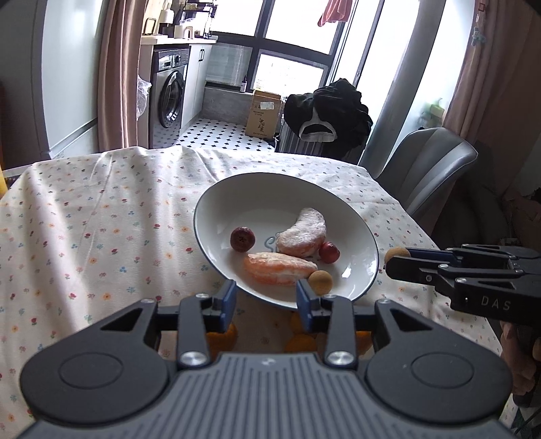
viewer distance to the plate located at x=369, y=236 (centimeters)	28.9
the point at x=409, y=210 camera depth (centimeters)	93.0
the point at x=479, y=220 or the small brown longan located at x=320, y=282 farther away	point at x=479, y=220
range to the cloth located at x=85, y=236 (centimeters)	22.9
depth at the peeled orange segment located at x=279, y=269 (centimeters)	23.4
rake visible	false
